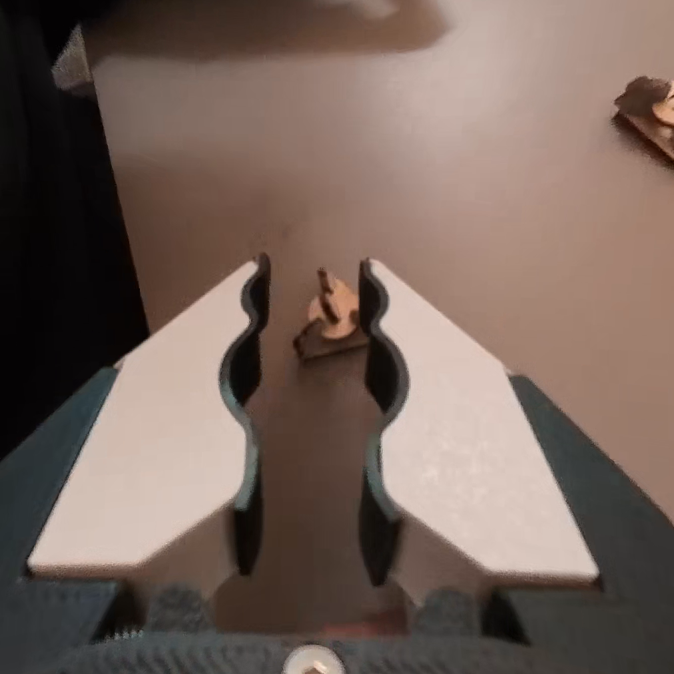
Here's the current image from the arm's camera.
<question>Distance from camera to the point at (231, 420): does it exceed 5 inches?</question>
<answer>nope</answer>
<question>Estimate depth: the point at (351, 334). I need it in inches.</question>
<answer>7.2 inches</answer>
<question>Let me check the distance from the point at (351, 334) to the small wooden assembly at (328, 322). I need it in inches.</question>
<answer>0.4 inches</answer>
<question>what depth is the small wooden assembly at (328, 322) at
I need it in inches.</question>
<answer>7.2 inches</answer>
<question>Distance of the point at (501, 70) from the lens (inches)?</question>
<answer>8.0 inches</answer>
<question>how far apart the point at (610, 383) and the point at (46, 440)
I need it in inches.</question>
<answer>6.0 inches</answer>
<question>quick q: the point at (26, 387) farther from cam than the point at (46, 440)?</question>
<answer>yep</answer>
